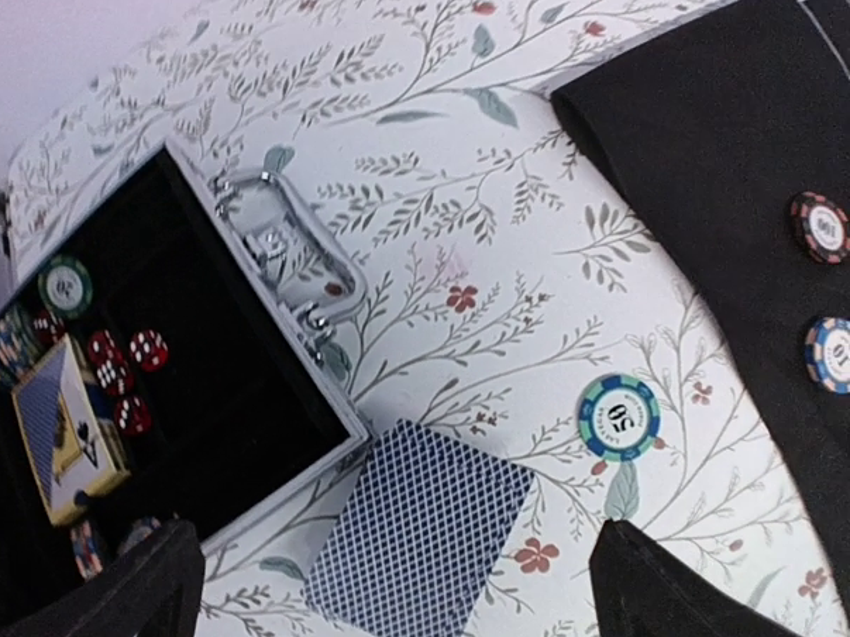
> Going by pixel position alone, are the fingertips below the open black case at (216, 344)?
yes
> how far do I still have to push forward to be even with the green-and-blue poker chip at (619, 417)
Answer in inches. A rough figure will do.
4 in
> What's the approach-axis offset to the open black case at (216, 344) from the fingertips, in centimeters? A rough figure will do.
14 cm
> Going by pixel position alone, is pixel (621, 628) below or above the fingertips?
below
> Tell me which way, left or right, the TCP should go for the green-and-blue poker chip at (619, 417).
right
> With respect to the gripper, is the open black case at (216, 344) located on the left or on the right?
left
